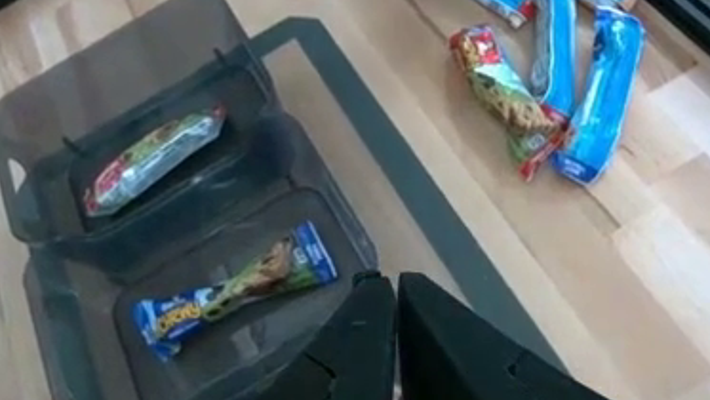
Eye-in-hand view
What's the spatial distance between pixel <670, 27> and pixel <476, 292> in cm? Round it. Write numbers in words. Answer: twenty-four centimetres
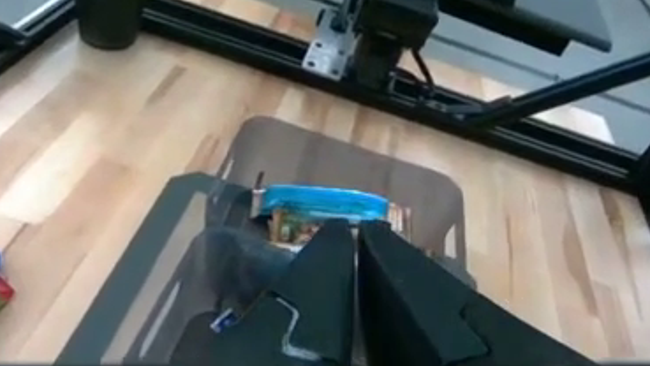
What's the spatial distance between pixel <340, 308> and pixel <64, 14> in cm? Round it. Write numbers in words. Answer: sixty-eight centimetres
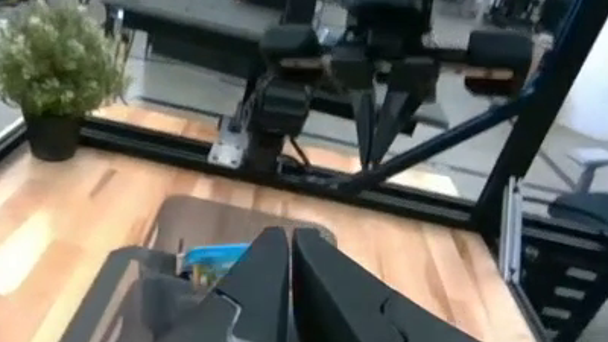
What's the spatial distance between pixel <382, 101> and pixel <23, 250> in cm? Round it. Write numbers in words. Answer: forty-one centimetres
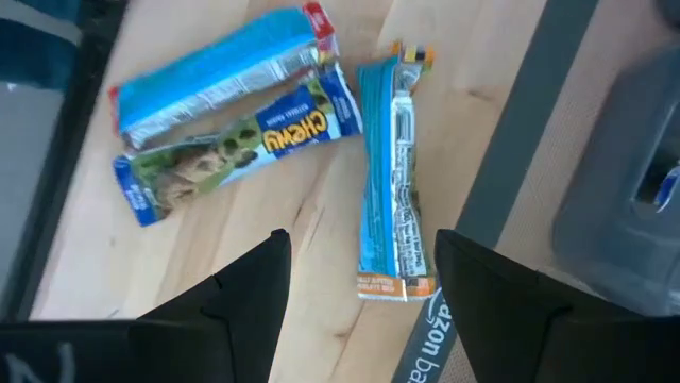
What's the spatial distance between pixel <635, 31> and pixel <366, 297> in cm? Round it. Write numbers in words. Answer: twenty centimetres
